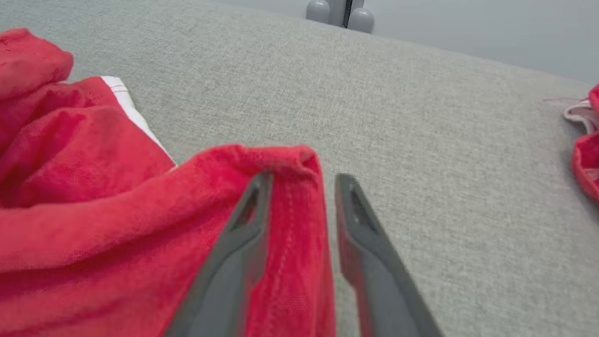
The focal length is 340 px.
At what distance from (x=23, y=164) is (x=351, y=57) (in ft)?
0.651

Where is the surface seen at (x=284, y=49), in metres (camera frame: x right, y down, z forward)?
(-0.010, -0.085, 0.239)

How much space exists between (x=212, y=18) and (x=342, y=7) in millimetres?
333

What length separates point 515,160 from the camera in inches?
7.15

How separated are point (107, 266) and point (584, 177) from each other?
0.730 ft

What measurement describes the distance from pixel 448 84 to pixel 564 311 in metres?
0.151

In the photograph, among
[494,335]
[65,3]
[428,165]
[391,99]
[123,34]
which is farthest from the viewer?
[65,3]

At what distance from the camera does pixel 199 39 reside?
9.40 inches

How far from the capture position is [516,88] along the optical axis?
0.234m

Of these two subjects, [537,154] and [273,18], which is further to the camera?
[273,18]

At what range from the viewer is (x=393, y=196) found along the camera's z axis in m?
0.159

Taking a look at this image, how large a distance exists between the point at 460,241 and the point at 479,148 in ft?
0.217

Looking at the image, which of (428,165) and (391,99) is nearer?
(428,165)

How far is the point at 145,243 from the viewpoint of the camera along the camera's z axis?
0.128m

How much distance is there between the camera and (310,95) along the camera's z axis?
0.665 feet

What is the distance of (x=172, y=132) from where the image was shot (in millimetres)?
175

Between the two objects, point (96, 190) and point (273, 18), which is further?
point (273, 18)

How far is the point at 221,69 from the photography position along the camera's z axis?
0.215 meters

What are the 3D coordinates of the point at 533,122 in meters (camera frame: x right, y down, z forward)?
(0.148, -0.029, 0.207)

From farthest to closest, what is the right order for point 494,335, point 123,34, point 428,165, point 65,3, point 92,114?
1. point 65,3
2. point 123,34
3. point 428,165
4. point 92,114
5. point 494,335

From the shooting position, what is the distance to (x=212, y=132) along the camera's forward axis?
17.6cm

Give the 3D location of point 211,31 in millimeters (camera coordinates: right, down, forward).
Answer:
(-65, -102, 250)

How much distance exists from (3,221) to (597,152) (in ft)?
0.860
